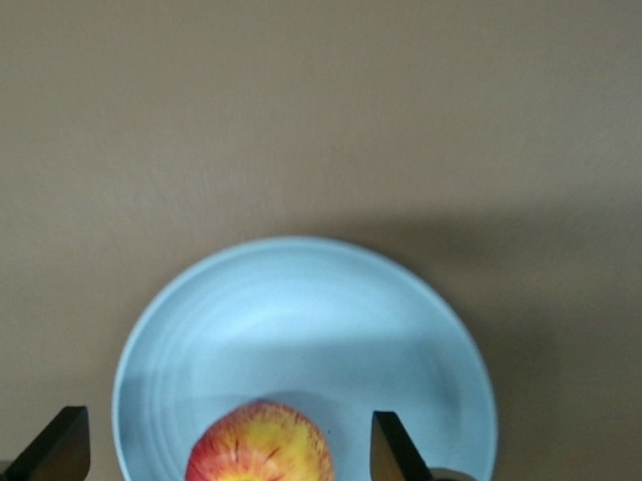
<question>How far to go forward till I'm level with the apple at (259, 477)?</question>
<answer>About 4.8 cm</answer>
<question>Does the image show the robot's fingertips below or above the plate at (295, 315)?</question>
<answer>Below</answer>
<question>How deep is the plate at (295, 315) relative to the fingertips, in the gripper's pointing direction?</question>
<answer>About 10.4 cm</answer>
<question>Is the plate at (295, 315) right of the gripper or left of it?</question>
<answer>Right</answer>
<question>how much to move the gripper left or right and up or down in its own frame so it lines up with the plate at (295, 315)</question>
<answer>Right 3.0 cm, then up 2.1 cm</answer>
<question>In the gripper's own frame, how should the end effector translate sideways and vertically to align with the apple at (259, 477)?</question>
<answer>Right 1.0 cm, then down 4.2 cm</answer>
